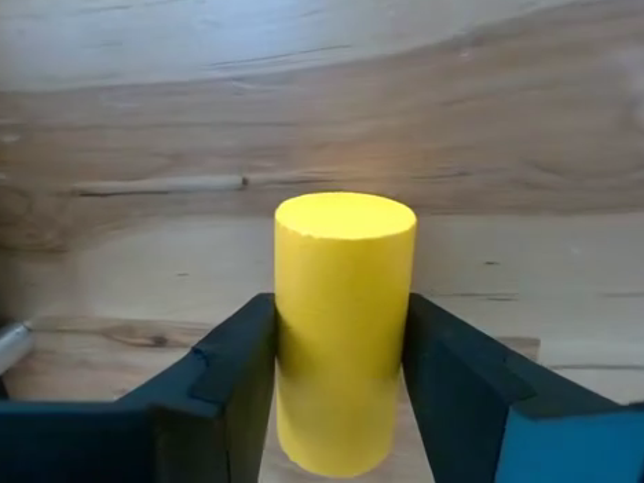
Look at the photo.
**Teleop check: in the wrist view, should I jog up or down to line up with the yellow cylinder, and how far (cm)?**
Up by 2.8 cm

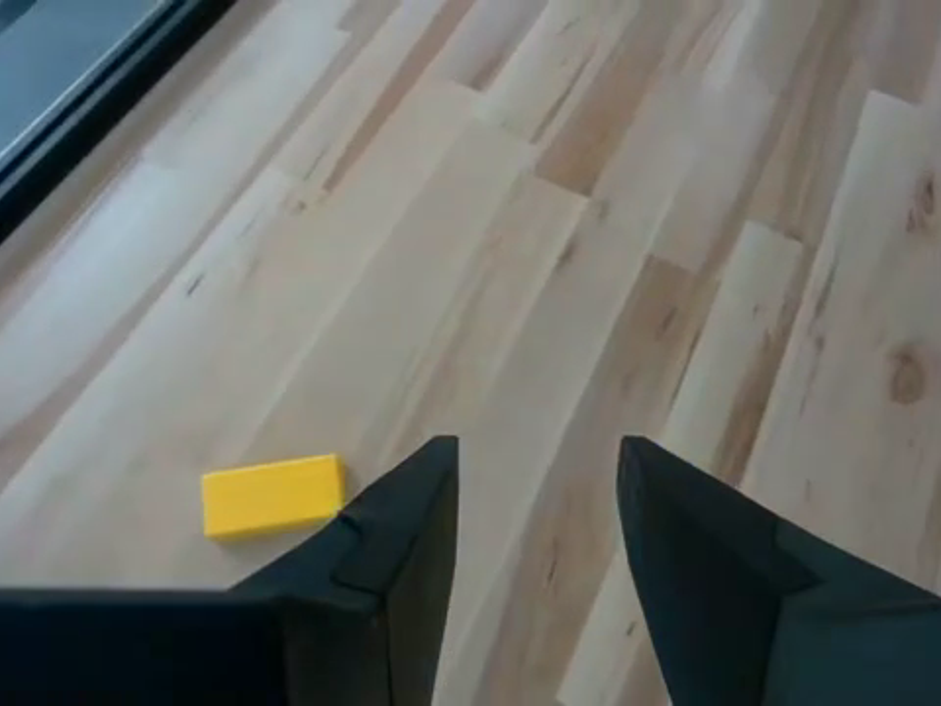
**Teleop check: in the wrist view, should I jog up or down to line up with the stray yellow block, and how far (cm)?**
Down by 10.1 cm

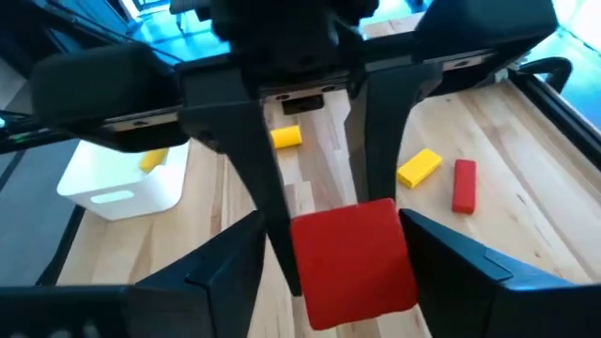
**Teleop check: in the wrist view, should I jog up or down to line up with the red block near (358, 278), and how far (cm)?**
Down by 0.4 cm

